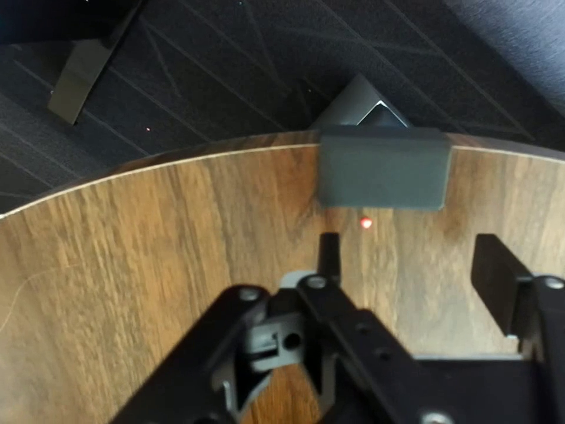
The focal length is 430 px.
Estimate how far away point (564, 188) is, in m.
0.173
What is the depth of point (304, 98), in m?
1.173
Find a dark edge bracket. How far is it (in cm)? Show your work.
Position in the image: (384, 162)
Edges: (319, 166), (449, 169)
Size in the image = sqrt((449 - 319)^2 + (169 - 166)^2) = 130 px
Physical size ≈ 5.0 cm
Depth = focal length * physical size / size in the image = 430 * 5.0 / 130 = 16.5 cm
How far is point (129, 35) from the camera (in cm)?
110.7
